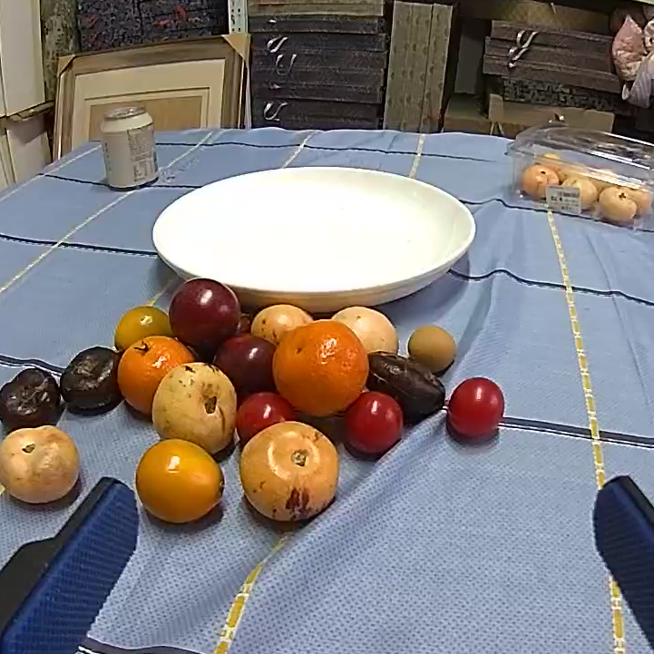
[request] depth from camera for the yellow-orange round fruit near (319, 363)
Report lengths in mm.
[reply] roughly 263 millimetres
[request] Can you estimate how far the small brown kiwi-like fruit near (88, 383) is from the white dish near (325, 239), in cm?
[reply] roughly 24.7 centimetres
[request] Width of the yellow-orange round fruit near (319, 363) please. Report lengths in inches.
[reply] roughly 1.8 inches
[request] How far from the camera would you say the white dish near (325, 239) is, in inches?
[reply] roughly 18.7 inches
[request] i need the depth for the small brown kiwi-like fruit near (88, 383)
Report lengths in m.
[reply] roughly 0.290 metres
